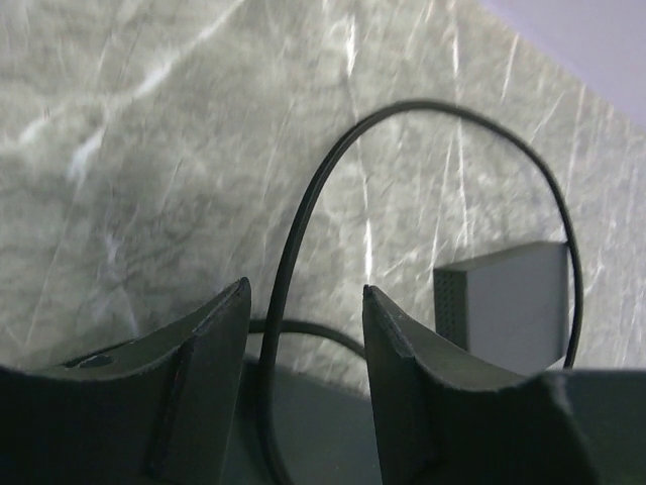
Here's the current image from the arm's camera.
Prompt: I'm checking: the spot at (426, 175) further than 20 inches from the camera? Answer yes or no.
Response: No.

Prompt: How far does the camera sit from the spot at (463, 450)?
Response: Approximately 2.1 inches.

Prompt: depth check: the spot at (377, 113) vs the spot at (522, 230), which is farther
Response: The spot at (522, 230) is farther.

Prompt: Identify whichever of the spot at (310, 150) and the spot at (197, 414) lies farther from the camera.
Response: The spot at (310, 150), I'd say.

